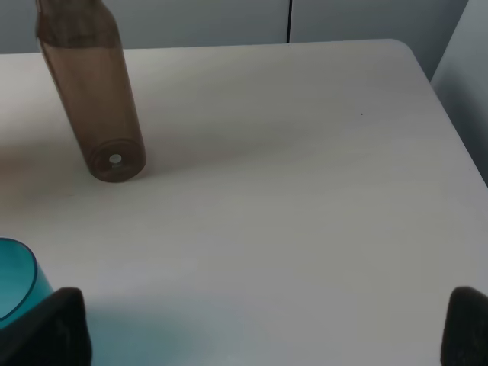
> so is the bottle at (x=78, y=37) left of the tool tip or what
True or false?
True
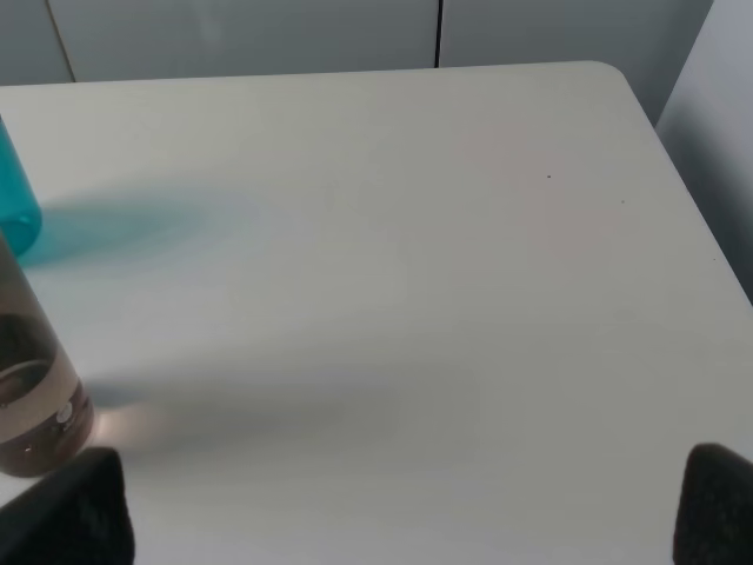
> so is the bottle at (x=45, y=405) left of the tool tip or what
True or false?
True
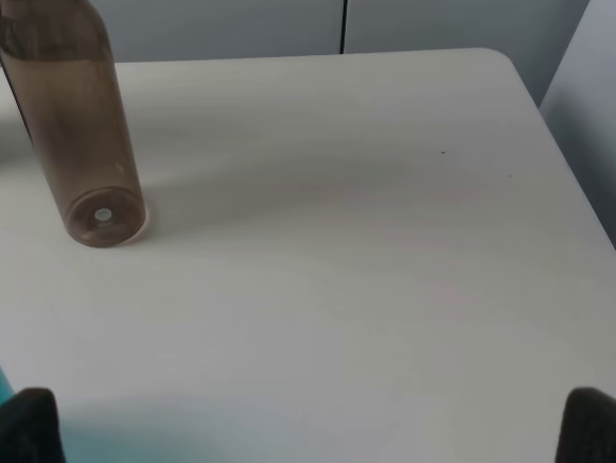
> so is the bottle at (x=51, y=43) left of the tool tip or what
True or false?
True
